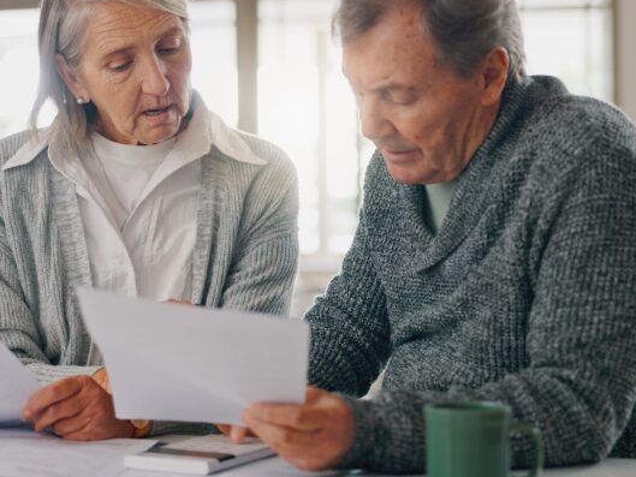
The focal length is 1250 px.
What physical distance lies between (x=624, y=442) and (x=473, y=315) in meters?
0.23

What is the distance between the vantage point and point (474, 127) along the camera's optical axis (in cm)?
159

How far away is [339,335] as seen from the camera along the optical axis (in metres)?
1.77

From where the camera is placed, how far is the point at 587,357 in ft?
4.55

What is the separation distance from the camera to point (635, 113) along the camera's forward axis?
21.0ft

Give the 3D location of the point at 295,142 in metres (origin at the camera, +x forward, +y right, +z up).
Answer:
(6.98, -0.13, 0.54)

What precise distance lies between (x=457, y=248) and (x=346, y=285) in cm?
24

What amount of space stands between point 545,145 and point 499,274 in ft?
0.53

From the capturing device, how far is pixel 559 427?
4.57 ft

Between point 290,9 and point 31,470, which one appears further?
point 290,9

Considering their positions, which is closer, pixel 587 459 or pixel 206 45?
pixel 587 459

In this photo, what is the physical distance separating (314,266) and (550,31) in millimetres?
1780

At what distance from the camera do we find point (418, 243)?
1.67 m

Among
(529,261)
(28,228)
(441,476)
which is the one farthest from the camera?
(28,228)

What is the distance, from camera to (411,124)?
155cm

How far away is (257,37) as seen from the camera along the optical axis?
6.95 meters

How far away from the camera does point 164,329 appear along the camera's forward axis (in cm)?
132

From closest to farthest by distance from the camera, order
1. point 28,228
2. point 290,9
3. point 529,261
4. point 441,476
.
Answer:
point 441,476, point 529,261, point 28,228, point 290,9

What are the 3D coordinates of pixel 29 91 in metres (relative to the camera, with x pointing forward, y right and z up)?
(7.28, -1.70, 0.87)

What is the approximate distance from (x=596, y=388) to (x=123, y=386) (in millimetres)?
524

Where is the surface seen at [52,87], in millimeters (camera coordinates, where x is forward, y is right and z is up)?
(2029, -436, 249)

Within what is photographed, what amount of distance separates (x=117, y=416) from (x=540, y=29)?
5.47 m

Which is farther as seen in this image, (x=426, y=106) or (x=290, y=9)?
(x=290, y=9)
